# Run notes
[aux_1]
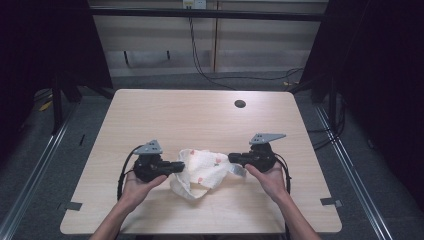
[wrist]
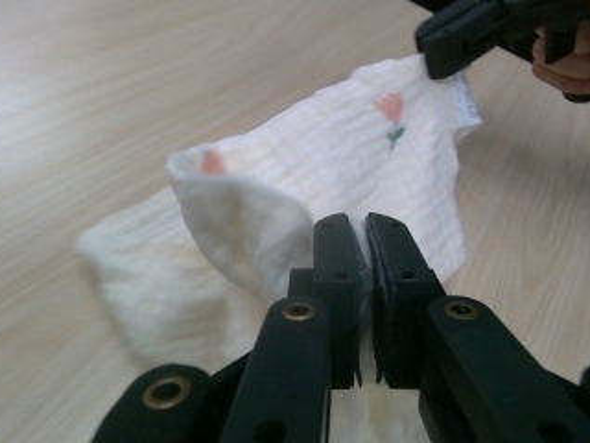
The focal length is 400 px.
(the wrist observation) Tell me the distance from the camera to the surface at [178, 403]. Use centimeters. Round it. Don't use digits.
five centimetres
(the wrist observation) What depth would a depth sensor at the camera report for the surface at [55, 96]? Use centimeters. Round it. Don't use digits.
twenty-six centimetres
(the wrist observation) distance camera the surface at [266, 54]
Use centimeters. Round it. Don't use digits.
thirty-four centimetres
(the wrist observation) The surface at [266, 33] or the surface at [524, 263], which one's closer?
the surface at [524, 263]
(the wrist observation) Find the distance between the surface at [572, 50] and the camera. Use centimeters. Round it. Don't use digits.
twenty-one centimetres
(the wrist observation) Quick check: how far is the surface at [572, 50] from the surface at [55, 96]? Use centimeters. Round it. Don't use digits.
thirty-one centimetres
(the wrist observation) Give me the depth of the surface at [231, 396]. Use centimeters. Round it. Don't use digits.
six centimetres
